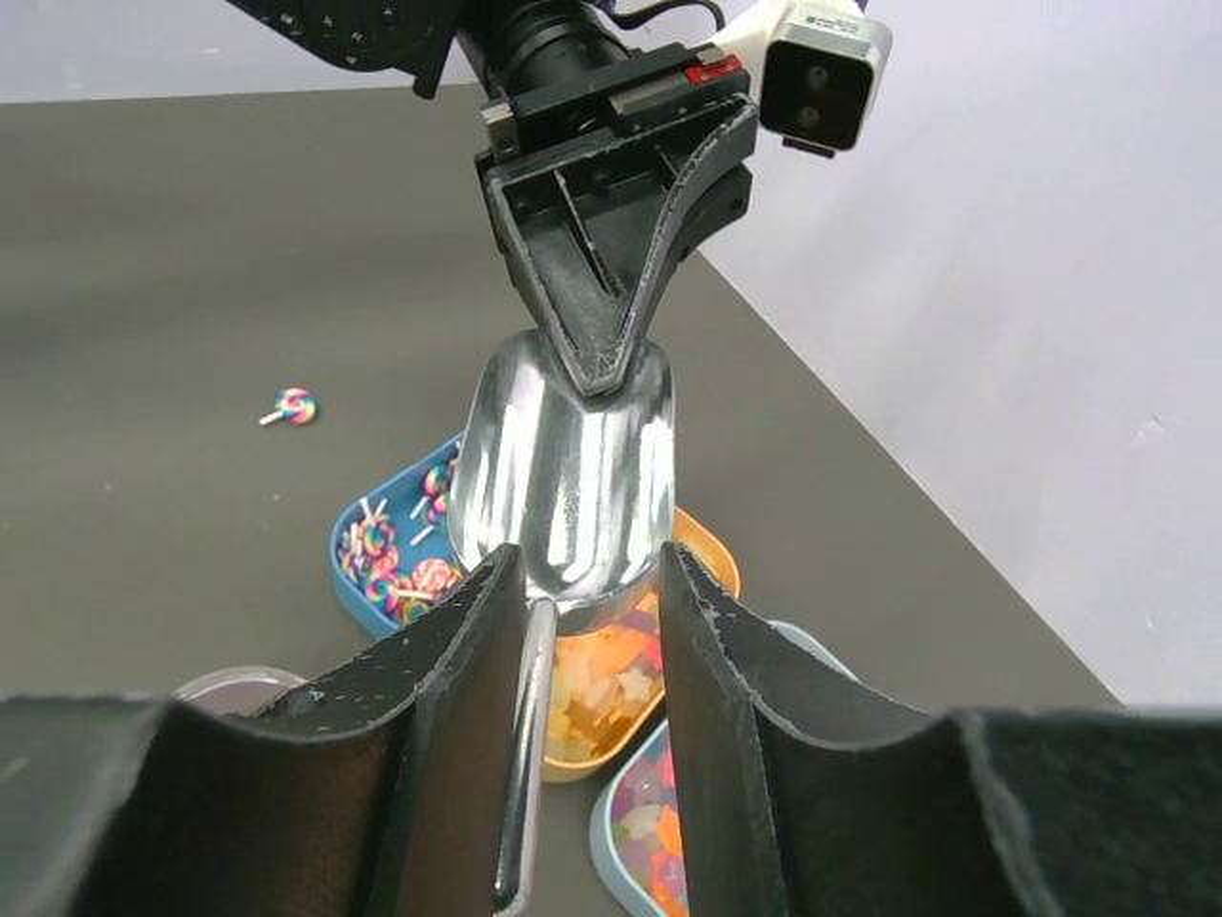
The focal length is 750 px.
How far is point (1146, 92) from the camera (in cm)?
45.3
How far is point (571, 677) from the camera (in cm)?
43.7
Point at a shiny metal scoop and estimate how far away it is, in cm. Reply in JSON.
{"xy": [562, 476], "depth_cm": 19.6}
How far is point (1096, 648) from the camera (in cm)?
58.0
